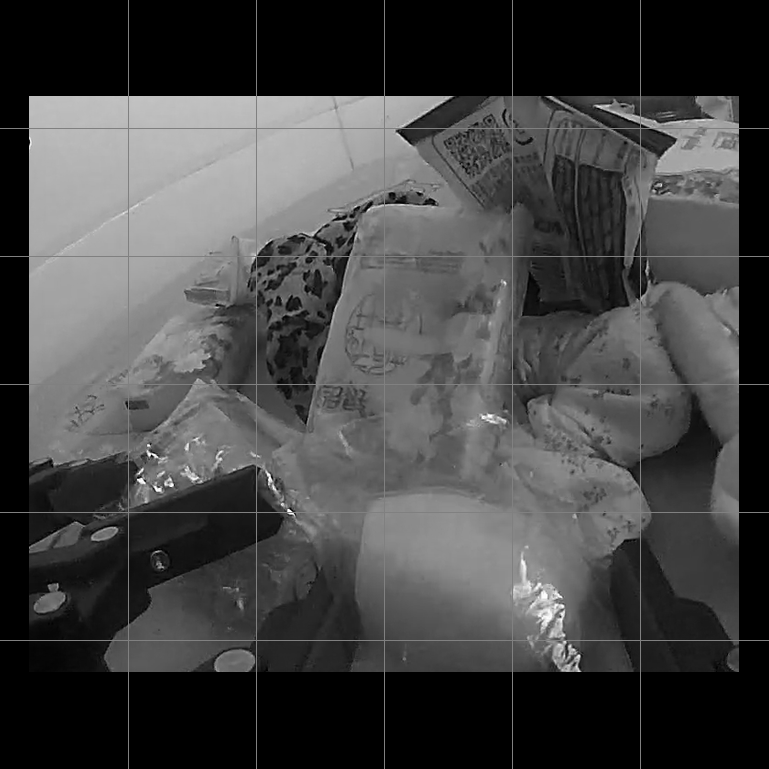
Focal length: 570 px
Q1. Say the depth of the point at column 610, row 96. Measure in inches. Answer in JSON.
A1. {"result_in": 33.5}

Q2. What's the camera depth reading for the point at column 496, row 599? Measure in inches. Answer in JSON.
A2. {"result_in": 3.8}

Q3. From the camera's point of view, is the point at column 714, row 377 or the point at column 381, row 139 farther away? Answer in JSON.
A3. {"result": "point at column 381, row 139"}

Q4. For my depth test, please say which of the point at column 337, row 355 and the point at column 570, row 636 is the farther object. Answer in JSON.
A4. {"result": "point at column 337, row 355"}

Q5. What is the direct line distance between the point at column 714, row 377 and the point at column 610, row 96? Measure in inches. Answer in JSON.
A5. {"result_in": 37.1}

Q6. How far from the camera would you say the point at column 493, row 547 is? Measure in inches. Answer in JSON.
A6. {"result_in": 4.0}

